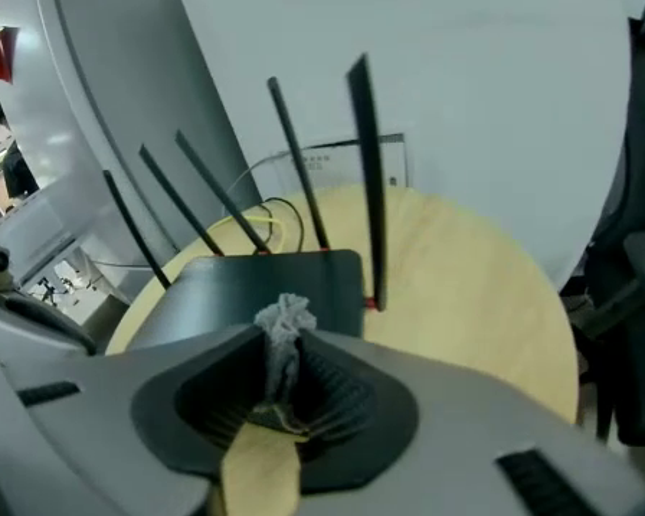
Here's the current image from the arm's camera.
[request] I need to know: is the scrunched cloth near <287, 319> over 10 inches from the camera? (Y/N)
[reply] N
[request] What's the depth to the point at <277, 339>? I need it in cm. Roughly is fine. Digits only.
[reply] 10
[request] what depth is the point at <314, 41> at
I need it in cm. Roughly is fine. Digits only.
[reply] 29
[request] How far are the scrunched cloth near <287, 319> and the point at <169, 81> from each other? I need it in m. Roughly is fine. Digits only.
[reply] 0.68
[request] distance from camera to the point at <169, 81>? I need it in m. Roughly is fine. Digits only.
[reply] 0.37
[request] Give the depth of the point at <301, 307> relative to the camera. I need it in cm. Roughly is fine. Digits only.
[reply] 12
